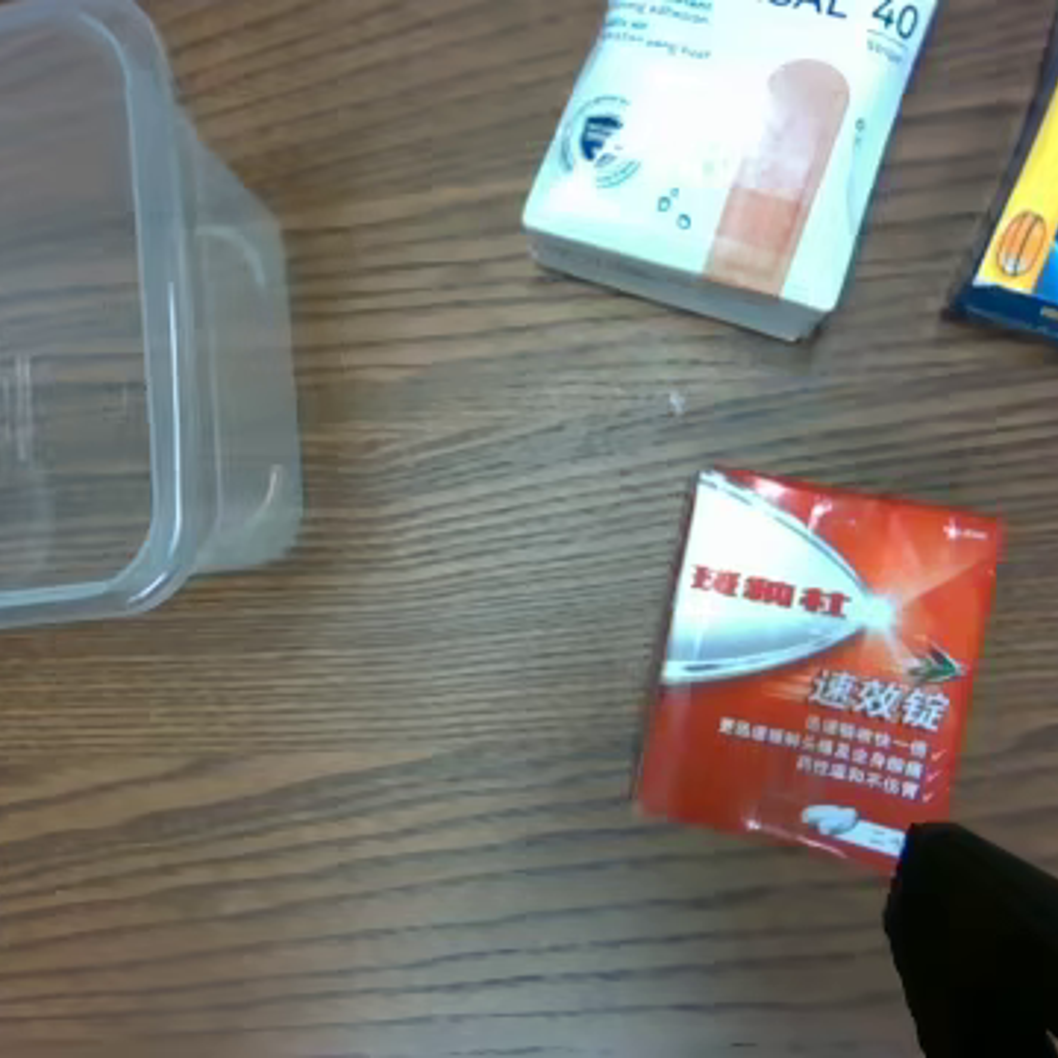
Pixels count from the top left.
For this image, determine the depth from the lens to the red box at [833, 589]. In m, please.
About 0.225 metres.
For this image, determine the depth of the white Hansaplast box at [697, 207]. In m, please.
About 0.229 metres.
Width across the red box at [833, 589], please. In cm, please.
About 6.9 centimetres.
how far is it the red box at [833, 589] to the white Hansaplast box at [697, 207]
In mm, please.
About 97 millimetres.
